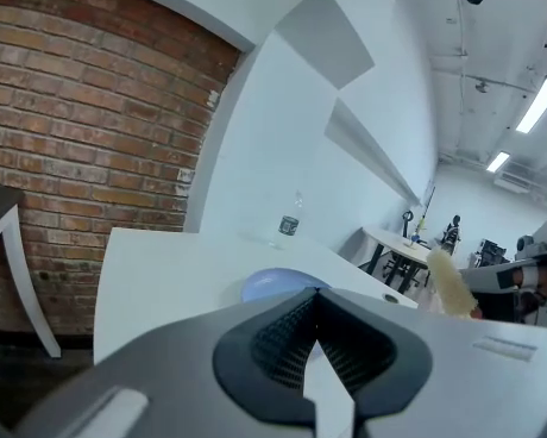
Need depth of the blue plate at (278, 286) from the camera.
About 0.44 m
Need depth of point (243, 168) from the camera.
About 0.59 m
Need depth of point (343, 183) from the camera.
About 1.31 m
